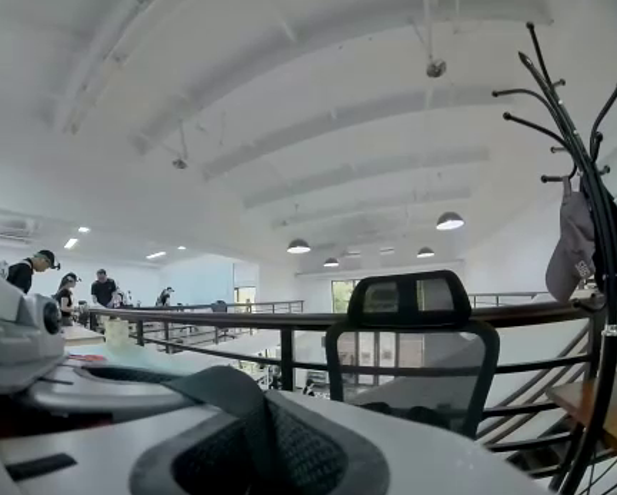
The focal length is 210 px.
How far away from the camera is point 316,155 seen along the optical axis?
12.573 feet

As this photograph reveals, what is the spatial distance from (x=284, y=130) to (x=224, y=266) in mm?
3742

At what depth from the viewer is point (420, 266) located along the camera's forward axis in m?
5.51

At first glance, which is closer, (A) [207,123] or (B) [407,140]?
(A) [207,123]

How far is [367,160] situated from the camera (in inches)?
157.89

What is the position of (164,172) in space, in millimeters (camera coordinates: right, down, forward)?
(-2497, -1458, 3329)

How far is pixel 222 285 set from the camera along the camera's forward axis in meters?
5.33

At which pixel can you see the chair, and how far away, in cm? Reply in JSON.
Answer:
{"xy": [413, 332], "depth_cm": 60.6}

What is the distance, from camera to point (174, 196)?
3.94 meters

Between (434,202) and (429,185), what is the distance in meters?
0.45

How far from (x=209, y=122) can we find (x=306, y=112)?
4.576ft

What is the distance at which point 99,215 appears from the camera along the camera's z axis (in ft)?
11.19

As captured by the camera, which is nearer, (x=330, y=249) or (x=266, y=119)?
(x=266, y=119)

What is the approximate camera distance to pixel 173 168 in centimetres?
332.1

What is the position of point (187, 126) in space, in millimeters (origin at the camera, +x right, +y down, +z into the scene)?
(-1656, -1838, 2708)

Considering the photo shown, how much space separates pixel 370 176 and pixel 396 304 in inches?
154.70

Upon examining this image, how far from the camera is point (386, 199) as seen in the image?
4.78 m
